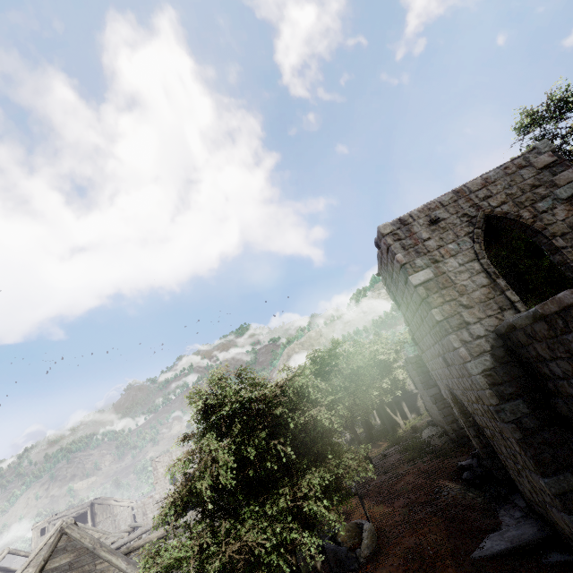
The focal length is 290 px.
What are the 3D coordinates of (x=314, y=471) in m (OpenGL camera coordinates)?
(0.76, -4.97, -7.71)

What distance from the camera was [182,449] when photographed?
42875mm

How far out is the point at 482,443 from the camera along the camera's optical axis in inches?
439

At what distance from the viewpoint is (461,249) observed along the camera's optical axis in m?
9.02

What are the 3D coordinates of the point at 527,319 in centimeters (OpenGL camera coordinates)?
(530, -72, -629)

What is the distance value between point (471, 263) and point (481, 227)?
1.27m

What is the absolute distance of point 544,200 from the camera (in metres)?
8.77

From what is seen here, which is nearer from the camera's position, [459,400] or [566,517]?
[566,517]

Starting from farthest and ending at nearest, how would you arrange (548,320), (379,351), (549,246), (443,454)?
(379,351) → (443,454) → (549,246) → (548,320)

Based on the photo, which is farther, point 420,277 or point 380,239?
point 380,239

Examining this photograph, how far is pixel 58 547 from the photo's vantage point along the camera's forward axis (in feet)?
44.2

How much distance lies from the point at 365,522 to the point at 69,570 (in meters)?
13.6

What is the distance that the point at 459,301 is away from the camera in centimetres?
855

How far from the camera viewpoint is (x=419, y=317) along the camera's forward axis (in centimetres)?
1048

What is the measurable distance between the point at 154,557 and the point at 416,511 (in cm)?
973

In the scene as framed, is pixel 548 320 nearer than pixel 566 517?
Yes

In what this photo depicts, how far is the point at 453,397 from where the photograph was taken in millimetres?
11523

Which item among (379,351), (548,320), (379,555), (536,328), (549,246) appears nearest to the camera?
(548,320)

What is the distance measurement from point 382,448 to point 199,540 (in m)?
23.4

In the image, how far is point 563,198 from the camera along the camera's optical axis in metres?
8.57

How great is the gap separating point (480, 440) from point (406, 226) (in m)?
8.89

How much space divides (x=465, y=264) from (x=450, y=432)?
12246 mm

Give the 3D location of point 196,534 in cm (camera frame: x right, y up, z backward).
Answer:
(-213, -587, -679)
